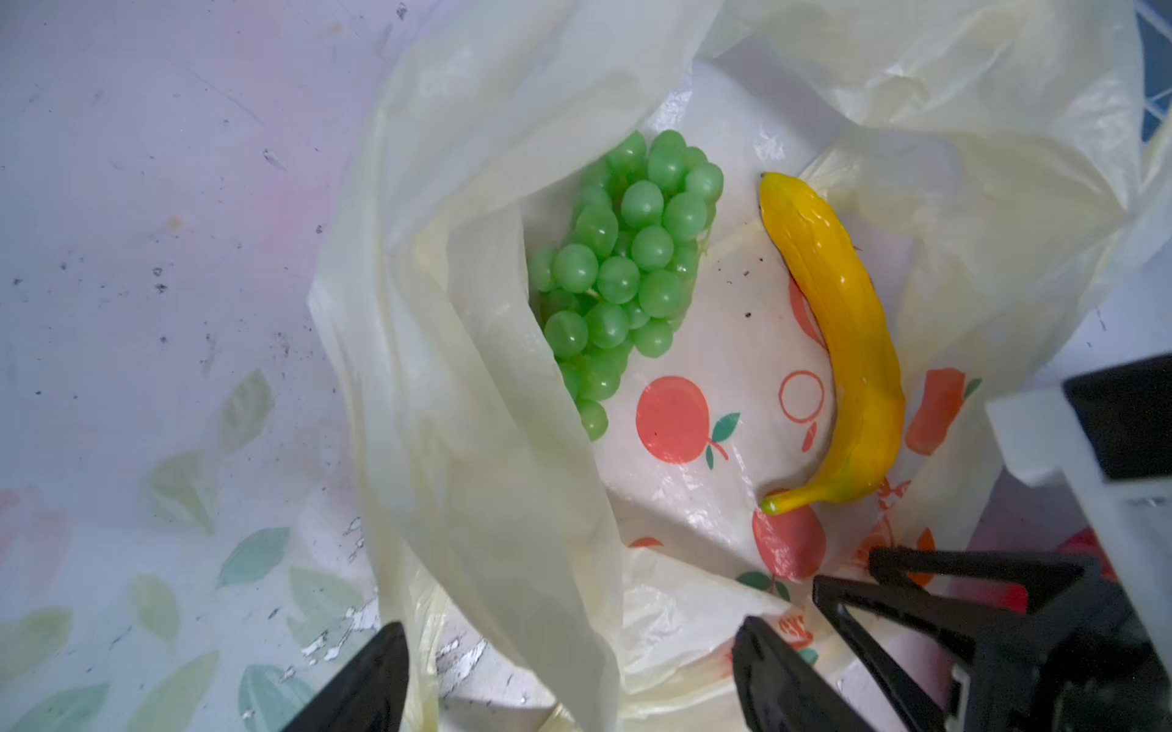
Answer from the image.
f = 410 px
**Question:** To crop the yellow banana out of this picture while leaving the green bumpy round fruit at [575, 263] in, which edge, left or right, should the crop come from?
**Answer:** Right.

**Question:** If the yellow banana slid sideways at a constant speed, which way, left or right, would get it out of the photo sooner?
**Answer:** Right.

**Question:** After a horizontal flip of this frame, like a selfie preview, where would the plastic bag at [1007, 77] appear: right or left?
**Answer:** Left.

